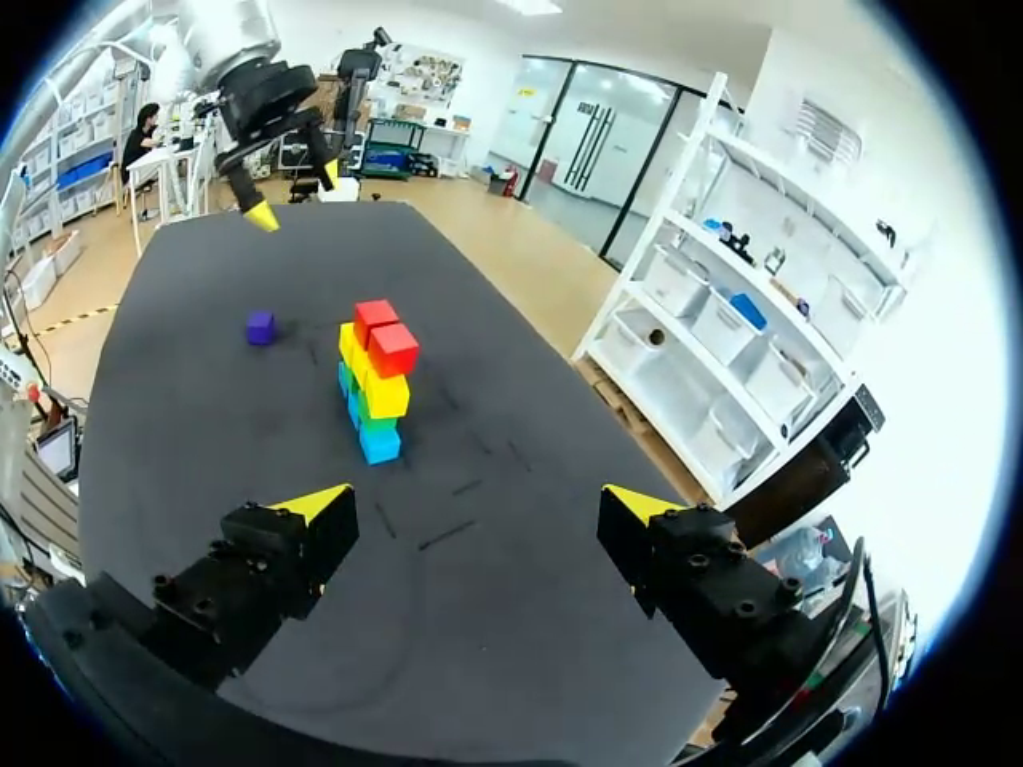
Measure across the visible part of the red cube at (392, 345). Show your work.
Actual size ≈ 4.1 cm
Edge pixels: (388, 325), (398, 375)
Apparent size = √((398 − 388)² + (375 − 325)²) = 51 px
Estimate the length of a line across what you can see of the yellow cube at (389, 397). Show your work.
Actual size ≈ 3.7 cm
Edge pixels: (365, 391), (409, 402)
Apparent size = √((409 − 365)² + (402 − 391)²) = 45 px
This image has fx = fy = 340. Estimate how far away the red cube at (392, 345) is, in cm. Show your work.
Distance = focal length × actual size ÷ apparent size = 340 × 4.1 ÷ 51 = 27.3 cm
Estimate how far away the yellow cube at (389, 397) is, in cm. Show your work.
Distance = focal length × actual size ÷ apparent size = 340 × 3.7 ÷ 45 = 28.0 cm
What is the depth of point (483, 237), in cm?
270.4
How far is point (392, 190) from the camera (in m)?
3.04
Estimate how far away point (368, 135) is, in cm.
310.9
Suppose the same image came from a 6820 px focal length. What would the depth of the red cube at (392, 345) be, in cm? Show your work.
Distance = focal length × actual size ÷ apparent size = 6820 × 4.1 ÷ 51 = 548.3 cm
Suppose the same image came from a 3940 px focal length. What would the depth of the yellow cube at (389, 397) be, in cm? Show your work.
Distance = focal length × actual size ÷ apparent size = 3940 × 3.7 ÷ 45 = 324.0 cm
